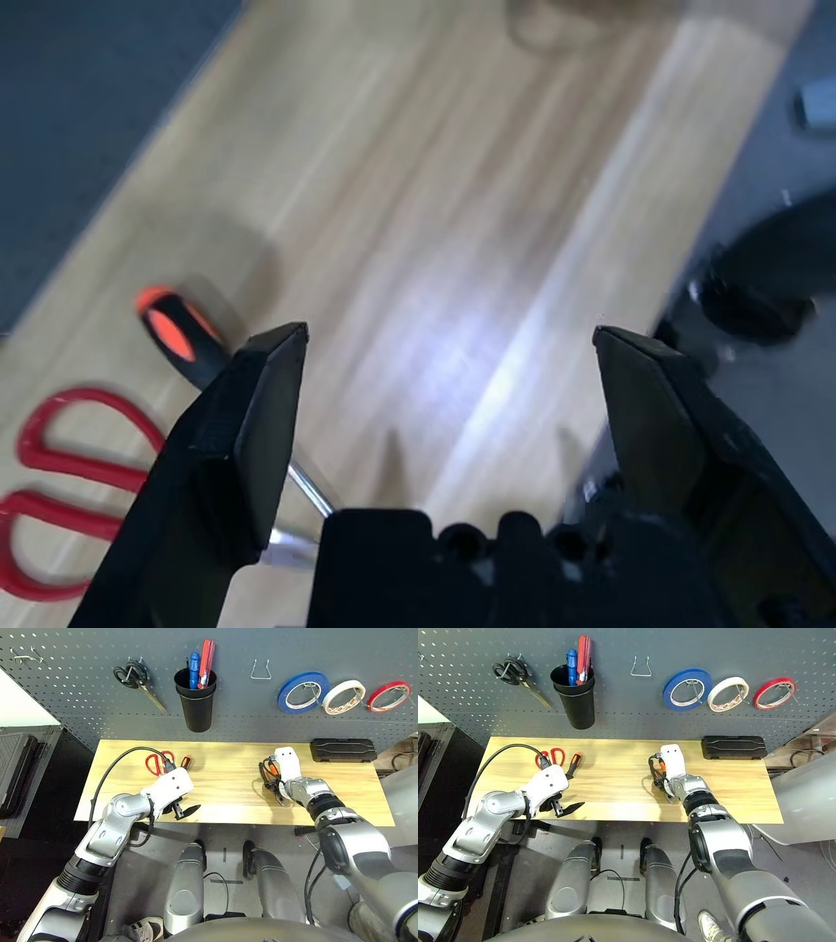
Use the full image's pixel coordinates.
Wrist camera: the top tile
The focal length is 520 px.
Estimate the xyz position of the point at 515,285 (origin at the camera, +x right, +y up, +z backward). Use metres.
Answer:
(0.048, 0.014, -0.246)

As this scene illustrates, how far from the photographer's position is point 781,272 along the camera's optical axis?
0.382m

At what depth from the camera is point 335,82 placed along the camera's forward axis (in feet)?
0.946

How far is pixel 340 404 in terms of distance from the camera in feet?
0.802

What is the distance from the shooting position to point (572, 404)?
0.229 m

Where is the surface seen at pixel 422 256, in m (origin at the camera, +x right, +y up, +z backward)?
(0.004, 0.029, -0.257)

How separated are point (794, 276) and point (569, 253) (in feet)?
0.780

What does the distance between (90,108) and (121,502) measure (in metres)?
0.194

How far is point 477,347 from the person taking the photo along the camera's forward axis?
0.242m

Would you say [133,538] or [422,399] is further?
[422,399]

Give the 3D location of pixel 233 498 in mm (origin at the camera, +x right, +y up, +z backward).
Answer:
(-29, -29, -82)

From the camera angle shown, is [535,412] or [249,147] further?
[249,147]

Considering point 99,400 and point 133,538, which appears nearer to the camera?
point 133,538

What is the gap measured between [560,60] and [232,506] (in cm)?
27.4

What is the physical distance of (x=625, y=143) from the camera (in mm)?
256

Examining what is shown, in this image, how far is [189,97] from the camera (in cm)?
29.9

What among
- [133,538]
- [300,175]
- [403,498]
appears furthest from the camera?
[300,175]

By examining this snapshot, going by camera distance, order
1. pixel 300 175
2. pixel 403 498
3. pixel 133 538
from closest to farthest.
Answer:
pixel 133 538, pixel 403 498, pixel 300 175

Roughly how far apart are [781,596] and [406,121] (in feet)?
0.848

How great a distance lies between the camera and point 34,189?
25.1 centimetres

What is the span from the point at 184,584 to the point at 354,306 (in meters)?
0.190

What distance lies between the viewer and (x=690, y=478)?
0.083 metres

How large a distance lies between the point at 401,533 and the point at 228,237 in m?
0.244
